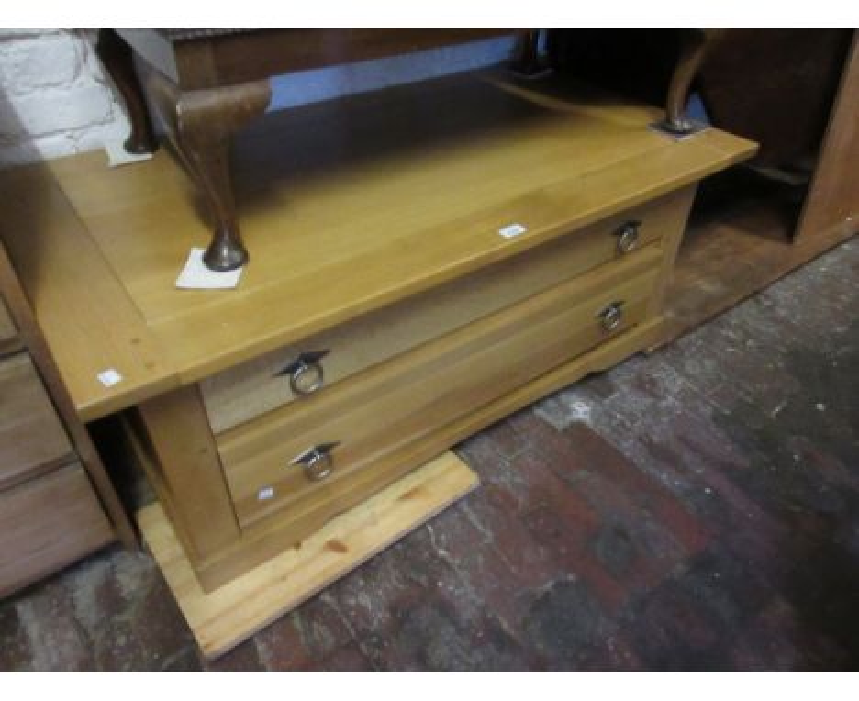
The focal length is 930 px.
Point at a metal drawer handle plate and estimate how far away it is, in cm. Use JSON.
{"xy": [305, 373], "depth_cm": 128.4}
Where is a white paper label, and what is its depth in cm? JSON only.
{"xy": [206, 276], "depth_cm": 125.6}
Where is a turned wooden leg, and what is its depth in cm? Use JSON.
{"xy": [211, 149], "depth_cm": 116.8}
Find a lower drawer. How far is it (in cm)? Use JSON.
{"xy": [426, 389], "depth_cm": 149.5}
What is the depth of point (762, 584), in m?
1.452
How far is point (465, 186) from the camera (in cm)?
149.3
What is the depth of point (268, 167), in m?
1.521
